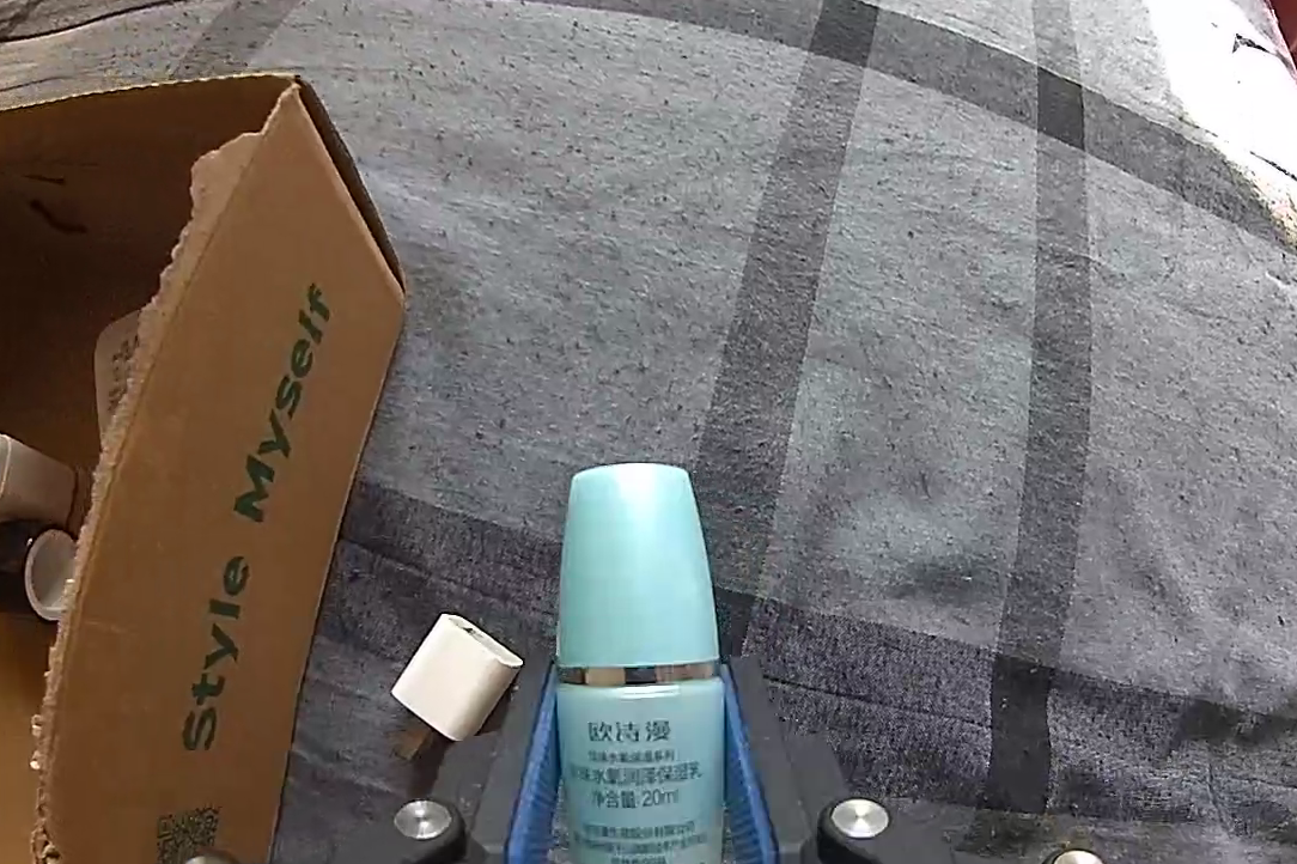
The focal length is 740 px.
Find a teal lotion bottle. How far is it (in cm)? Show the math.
Location: (638, 644)
Opposite edges: (558, 732), (723, 732)
Size in the image = 723 - 558 = 165 px
Actual size ≈ 2.4 cm
Depth = focal length * actual size / size in the image = 740 * 2.4 / 165 = 10.8 cm
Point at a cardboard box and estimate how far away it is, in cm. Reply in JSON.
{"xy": [105, 747], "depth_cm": 12.1}
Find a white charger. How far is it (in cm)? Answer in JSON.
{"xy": [6, 476], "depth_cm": 19.2}
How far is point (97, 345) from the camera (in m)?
0.225
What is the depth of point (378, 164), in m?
0.269
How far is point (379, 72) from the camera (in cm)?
28.5
